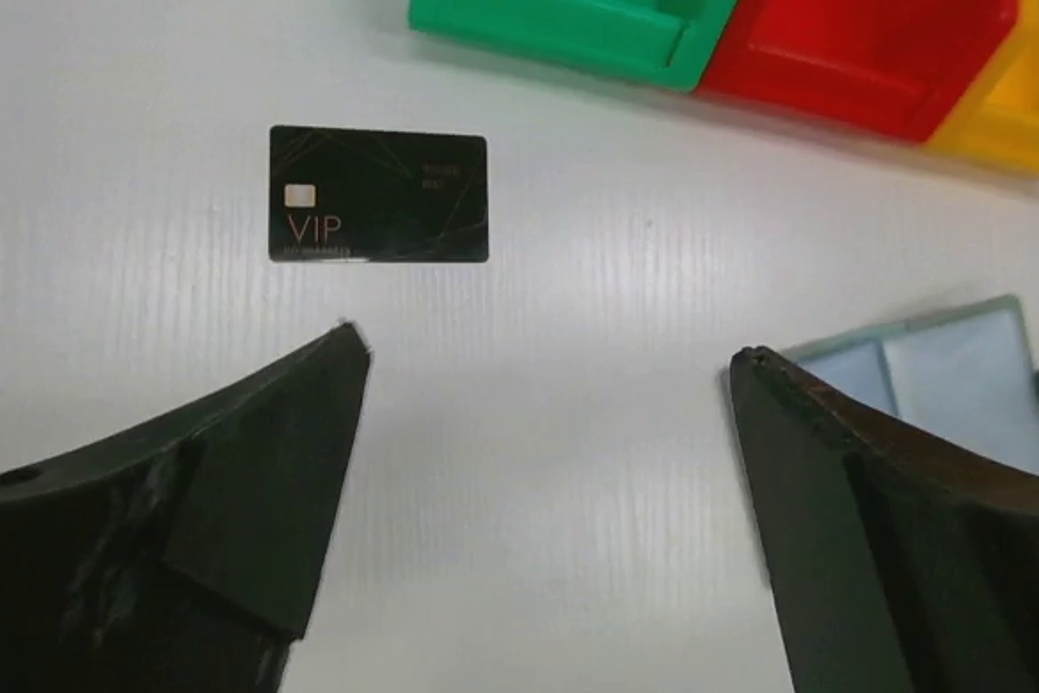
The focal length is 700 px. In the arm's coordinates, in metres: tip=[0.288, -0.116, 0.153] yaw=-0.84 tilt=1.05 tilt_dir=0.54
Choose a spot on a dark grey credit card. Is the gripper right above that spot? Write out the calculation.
Dark grey credit card: pixel (384, 196)
Spot straight below the gripper: (448, 368)
Error right in the picture ≈ -0.028 m
Error up in the picture ≈ 0.068 m
Picture right, in the arm's axes = (cos(yaw), sin(yaw)) = (cos(-0.84), sin(-0.84)) = (0.667, -0.745)
Picture up, in the arm's axes = (-sin(yaw), cos(yaw)) = (0.745, 0.667)
Move = error right · picture right + error up · picture up = -0.028 · (0.667, -0.745) + 0.068 · (0.745, 0.667) = (0.032, 0.066) m
Target = tip + move = (0.288, -0.116) + (0.032, 0.066) = (0.320, -0.050) m
Distance to move = √(0.032² + 0.066²) = 0.073 m
Lined up (within 0.02 m)? 0.073 ≥ 0.02, so no
